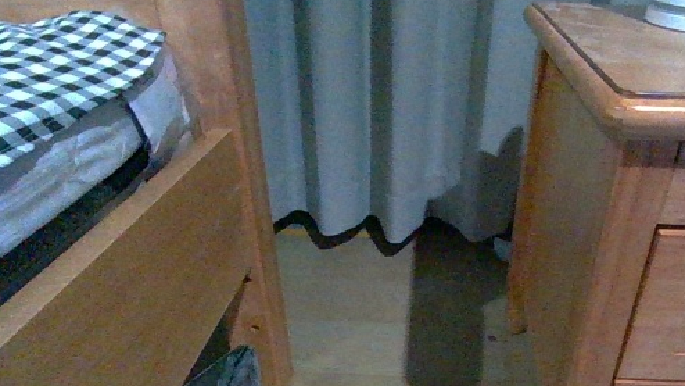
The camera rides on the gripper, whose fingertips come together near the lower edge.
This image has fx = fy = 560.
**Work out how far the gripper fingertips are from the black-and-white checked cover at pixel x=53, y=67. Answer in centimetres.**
40.9cm

